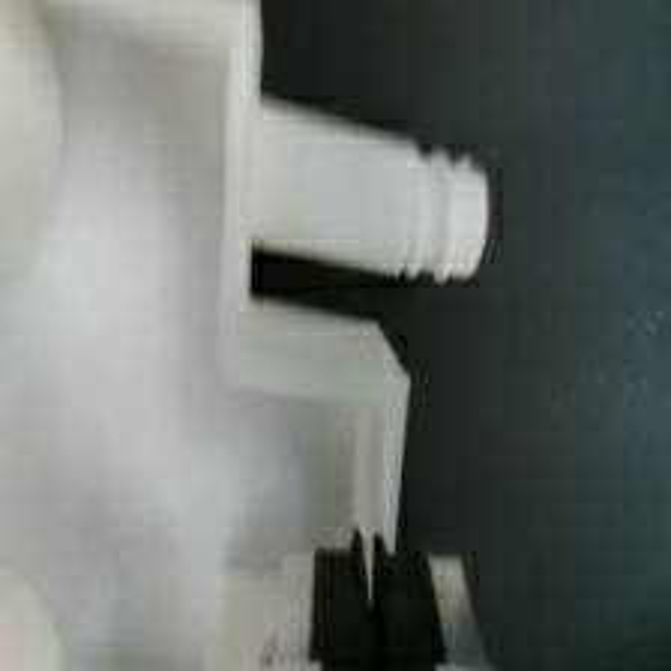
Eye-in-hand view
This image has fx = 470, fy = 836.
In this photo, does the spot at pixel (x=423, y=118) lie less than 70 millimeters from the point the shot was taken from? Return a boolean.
false
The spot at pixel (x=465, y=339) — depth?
Around 116 millimeters.
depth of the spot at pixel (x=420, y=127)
The spot at pixel (x=420, y=127) sits about 108 millimeters away.
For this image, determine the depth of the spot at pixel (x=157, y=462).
About 109 millimeters from the camera.
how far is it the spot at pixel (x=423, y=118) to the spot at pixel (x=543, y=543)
I'd say 71 millimeters.
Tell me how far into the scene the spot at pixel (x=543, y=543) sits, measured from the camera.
Looks like 126 millimeters.
